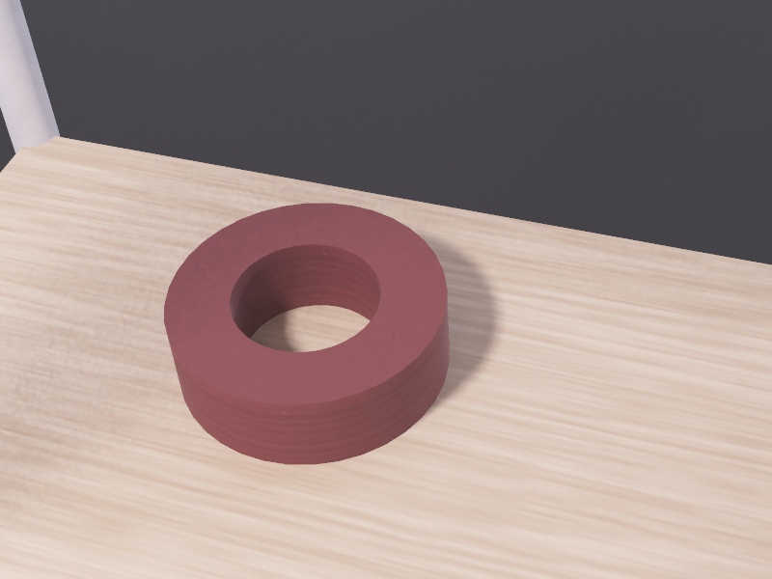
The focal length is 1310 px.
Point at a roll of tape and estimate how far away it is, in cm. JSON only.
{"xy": [317, 386], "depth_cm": 25.8}
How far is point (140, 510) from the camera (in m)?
0.263
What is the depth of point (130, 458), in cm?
27.3
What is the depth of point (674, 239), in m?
0.767
